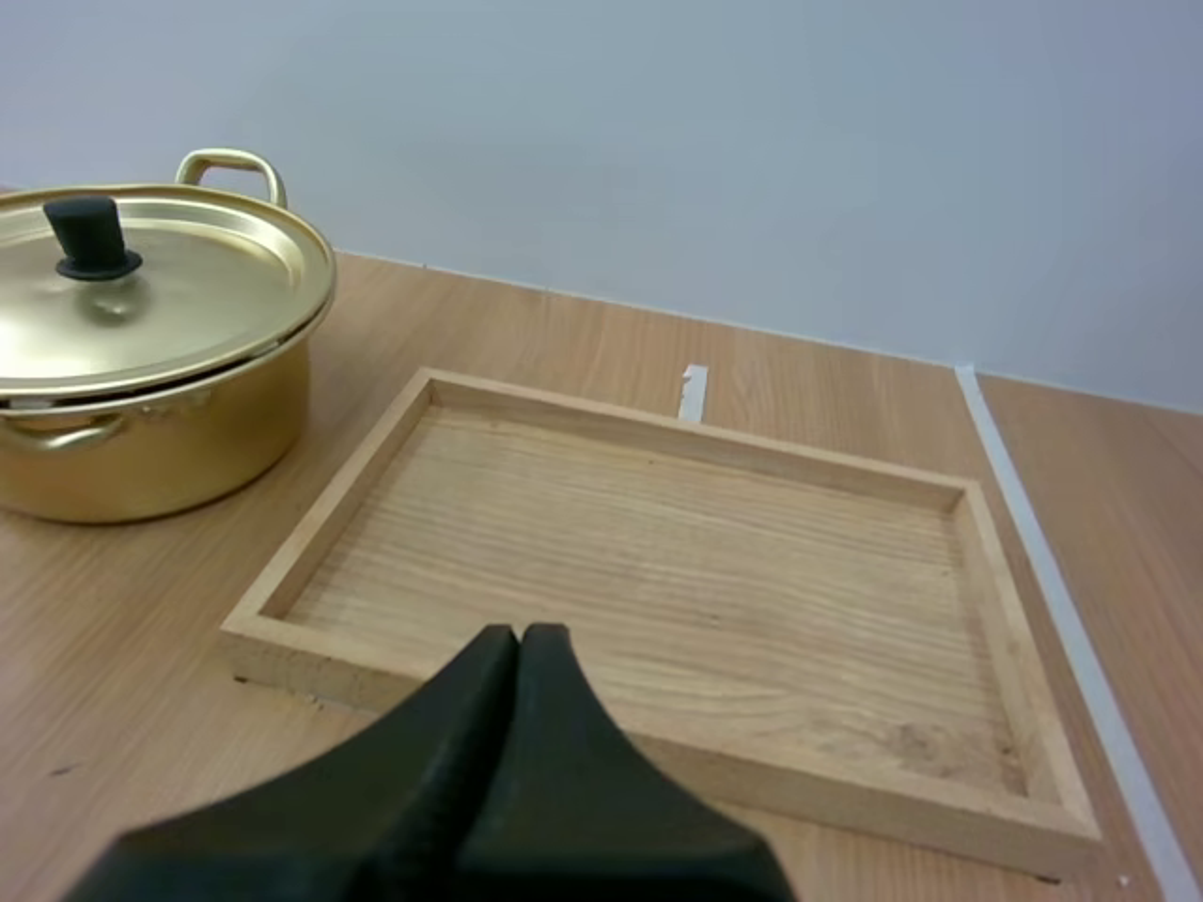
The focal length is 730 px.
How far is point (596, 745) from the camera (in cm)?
7.7
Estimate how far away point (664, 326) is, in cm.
45.3
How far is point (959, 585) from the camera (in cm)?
29.3
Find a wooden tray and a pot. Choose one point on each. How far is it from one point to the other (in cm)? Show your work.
Wooden tray: pixel (796, 619), depth ~ 27.0 cm
Pot: pixel (164, 305), depth ~ 26.5 cm
Gap in the image plane ~ 26.0 cm
Depth gap = 27.0 - 26.5 = 0.5 cm
Distance = sqrt(gap in the image plane**2 + depth gap**2) = sqrt(26.0**2 + 0.5**2) = 26.0 cm
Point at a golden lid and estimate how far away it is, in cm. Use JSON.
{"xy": [218, 273], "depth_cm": 29.1}
